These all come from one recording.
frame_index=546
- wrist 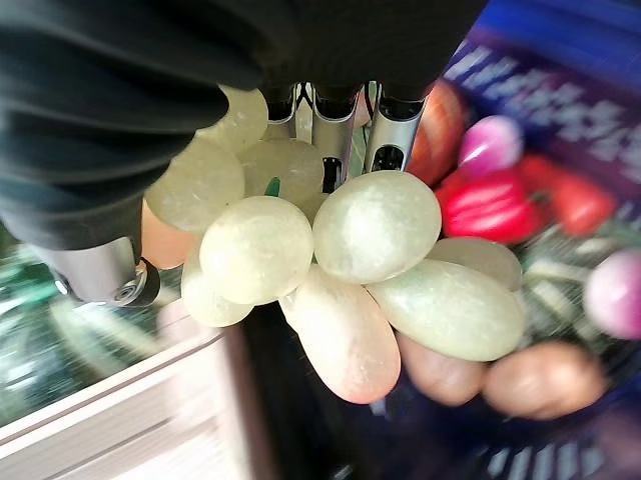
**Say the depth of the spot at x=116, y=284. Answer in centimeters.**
~7.9 cm

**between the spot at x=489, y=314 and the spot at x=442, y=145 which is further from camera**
the spot at x=442, y=145

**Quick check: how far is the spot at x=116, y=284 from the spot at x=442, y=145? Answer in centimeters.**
~35.9 cm

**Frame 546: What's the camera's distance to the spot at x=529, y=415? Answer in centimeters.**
~27.9 cm

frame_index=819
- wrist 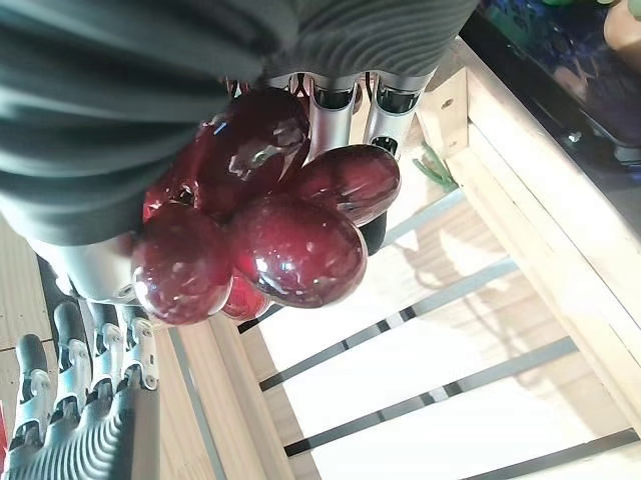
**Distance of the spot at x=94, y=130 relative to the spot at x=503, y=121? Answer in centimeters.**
~21.2 cm

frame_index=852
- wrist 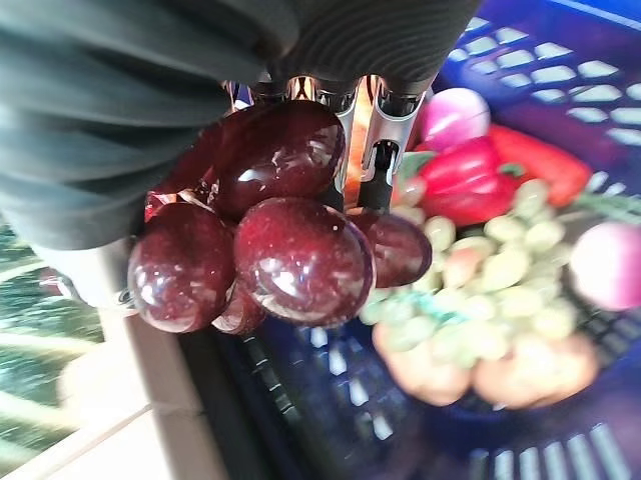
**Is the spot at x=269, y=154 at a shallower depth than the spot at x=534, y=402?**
yes

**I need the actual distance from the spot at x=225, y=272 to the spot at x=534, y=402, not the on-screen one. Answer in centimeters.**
~28.1 cm

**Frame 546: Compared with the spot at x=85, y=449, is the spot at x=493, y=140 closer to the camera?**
no

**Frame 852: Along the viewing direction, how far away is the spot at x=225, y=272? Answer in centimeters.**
~8.7 cm

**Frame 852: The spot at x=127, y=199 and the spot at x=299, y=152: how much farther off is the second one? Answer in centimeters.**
~2.8 cm

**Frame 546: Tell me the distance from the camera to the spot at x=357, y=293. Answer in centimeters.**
~9.9 cm

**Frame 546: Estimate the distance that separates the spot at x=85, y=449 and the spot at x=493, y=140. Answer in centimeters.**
~45.8 cm

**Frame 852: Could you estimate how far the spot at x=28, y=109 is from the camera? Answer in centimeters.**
~4.0 cm

